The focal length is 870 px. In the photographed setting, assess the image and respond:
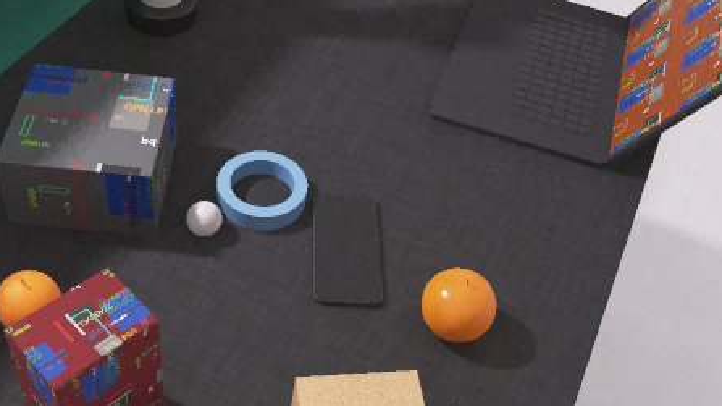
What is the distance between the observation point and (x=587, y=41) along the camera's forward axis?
1.31 m

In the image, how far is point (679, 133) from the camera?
8.426ft

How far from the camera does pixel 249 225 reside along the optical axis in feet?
3.25

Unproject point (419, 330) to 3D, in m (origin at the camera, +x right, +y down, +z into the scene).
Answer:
(0.062, 0.137, 0.932)

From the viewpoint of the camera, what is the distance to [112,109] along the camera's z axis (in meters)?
0.96

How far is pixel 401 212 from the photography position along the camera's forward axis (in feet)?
3.43

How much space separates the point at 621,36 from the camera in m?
1.34

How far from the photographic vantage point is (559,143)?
3.775 ft

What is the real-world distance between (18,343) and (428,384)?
1.348 ft

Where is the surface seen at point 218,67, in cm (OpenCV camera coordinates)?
(-19.4, -18.5, 118.1)

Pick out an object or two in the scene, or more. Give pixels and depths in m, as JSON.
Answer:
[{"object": "box", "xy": [91, 372], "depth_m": 0.668}, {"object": "laptop", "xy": [603, 60], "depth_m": 1.287}]

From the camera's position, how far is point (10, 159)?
34.93 inches

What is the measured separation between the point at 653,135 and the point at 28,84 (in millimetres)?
744
